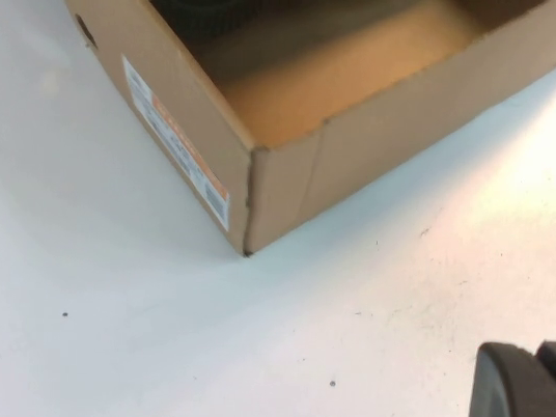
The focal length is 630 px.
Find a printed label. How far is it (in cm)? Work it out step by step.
Pixel: (155, 113)
Edge pixels: (125, 72), (229, 214)
Span in the image = √((229 − 125)² + (214 − 72)²) = 176 px
True span ≈ 10.2 cm
Depth = focal length × true span ÷ span in the image = 630 × 10.2 ÷ 176 = 36.5 cm
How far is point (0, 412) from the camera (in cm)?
33.3
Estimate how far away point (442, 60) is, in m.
0.297
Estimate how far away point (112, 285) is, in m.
0.365
